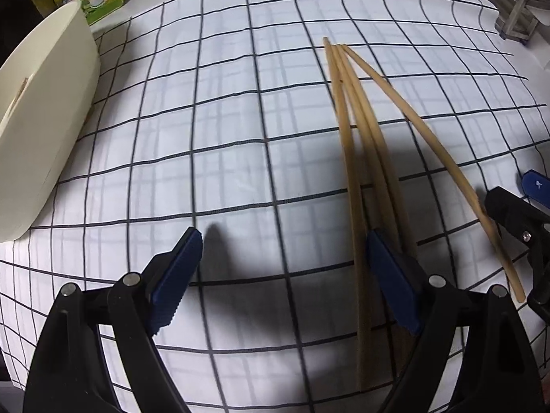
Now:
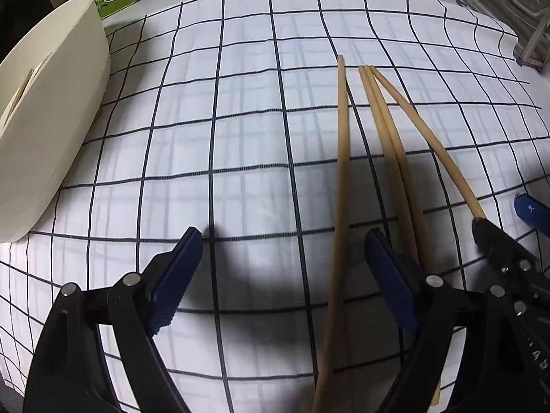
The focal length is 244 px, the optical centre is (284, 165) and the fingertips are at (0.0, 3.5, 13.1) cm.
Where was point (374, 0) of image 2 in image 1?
out of view
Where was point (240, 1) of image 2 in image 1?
out of view
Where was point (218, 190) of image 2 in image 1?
[198, 168]
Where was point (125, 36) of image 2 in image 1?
[112, 38]
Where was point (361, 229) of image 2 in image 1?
[335, 197]
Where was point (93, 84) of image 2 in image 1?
[82, 86]
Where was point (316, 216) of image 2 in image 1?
[290, 186]
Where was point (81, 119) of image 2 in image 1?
[73, 119]
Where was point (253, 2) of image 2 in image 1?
out of view
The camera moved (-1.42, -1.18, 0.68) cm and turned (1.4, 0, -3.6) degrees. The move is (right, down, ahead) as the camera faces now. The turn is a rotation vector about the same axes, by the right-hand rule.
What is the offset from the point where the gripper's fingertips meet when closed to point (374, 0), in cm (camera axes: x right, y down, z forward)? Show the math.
In image 1: out of view, so can't triangulate
Depth by eye: about 19.1 cm
Right of the camera: about 9.0 cm
Down from the camera: about -16.5 cm
Offset = (right, down, depth) - fingertips = (9.0, -16.5, 19.1) - (0.0, 3.5, 13.1) = (9.0, -20.0, 6.0) cm
Would the fingertips close on that exact spot? no
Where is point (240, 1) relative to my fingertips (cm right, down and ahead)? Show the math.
In image 1: out of view, so can't triangulate
Depth by eye: about 19.9 cm
Right of the camera: about -4.3 cm
Down from the camera: about -16.2 cm
Offset = (right, down, depth) - fingertips = (-4.3, -16.2, 19.9) - (0.0, 3.5, 13.1) = (-4.3, -19.7, 6.8) cm
Would the fingertips close on that exact spot? no
